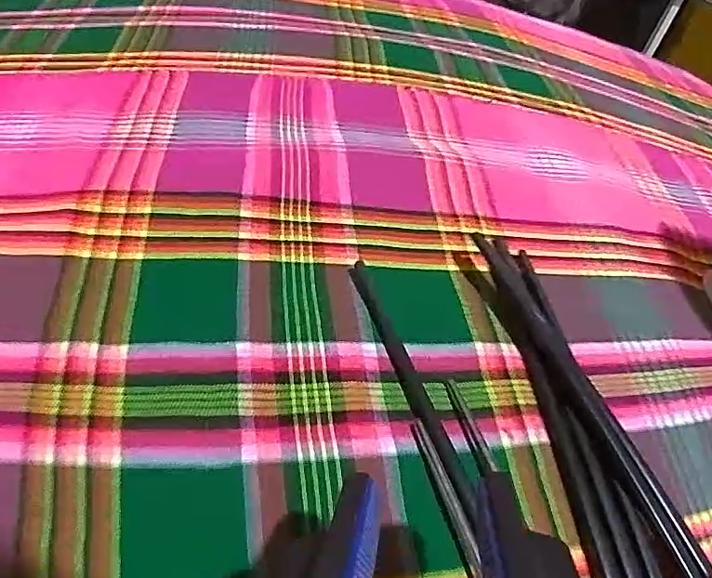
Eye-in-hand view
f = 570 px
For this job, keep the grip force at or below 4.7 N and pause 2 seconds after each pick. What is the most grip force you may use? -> I may use a grip force of up to 4.7 N.
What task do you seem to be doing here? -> I seem to be picking up or sorting thin rods lying on a cloth-covered surface.
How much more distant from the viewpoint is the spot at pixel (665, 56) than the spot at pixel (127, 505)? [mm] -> Approximately 1170 mm.
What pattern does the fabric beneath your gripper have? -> A multicoloured plaid
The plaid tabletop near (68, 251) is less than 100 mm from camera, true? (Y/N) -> N.
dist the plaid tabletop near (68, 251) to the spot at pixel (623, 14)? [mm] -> The distance is about 1649 mm.
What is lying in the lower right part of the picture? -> A loose bunch of long, thin black sticks or rods is lying there.
